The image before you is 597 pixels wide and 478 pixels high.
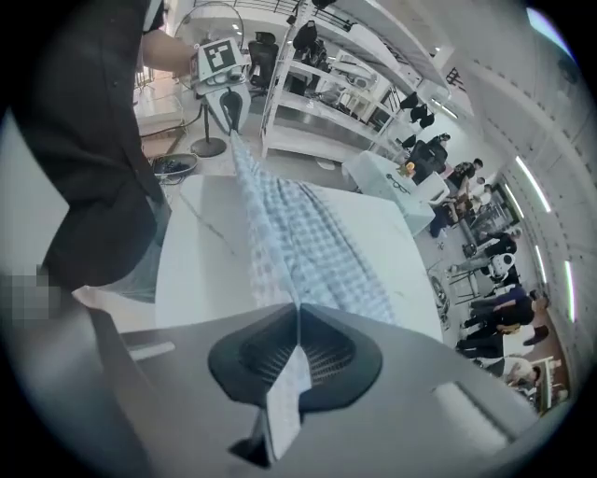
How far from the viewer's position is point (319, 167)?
70.43 inches

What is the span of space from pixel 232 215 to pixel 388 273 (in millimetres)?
395

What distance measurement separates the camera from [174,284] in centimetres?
16.7

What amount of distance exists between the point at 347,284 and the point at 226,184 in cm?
33.3

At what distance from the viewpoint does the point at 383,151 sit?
7.325 ft

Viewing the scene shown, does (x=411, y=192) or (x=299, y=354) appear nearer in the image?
(x=299, y=354)

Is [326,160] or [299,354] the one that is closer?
[299,354]

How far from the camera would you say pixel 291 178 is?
1482mm

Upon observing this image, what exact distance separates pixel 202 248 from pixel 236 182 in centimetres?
16.7

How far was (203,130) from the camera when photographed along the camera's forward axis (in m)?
1.397

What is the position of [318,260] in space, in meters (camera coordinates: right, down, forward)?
(0.031, 0.051, 0.265)

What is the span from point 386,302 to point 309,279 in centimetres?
19.8

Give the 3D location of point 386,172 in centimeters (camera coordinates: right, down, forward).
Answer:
(62.7, -46.2, 90.6)

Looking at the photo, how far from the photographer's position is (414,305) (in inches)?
12.25

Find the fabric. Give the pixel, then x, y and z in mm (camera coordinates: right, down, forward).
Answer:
(299, 233), at (-5, -1, 279)

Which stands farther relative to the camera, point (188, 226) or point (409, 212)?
point (409, 212)

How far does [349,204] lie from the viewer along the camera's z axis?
0.395 metres

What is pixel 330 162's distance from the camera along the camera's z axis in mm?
1947
